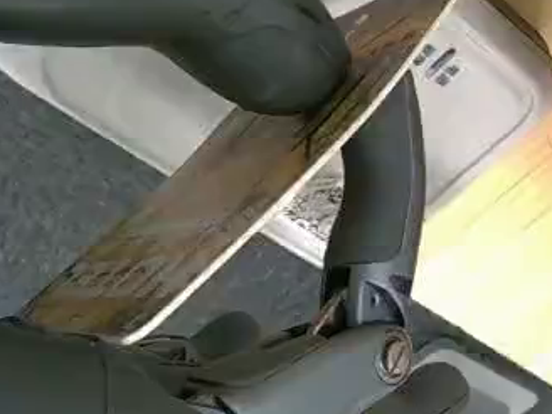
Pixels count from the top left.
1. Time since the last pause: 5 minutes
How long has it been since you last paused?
It has been 5 minutes since the last pause.
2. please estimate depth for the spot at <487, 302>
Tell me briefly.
About 25.4 cm from the camera.
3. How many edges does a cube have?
Twelve edges
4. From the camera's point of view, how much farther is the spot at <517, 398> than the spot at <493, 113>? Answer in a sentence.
That's about 130.2 cm.
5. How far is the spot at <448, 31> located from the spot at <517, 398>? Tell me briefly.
Best guess: 145.8 cm.
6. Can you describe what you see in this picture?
Dark grey gripper fingers are on either side of a flat brown panel with a pale edge, with a whitish tray-like object, a grey surface and a pale yellow wood-like surface behind it.
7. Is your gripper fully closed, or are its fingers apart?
The fingers are partly open, with a flat panel between them.
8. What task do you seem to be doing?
Handling a flat brown panel
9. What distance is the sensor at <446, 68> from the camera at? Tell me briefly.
16.5 cm or so.
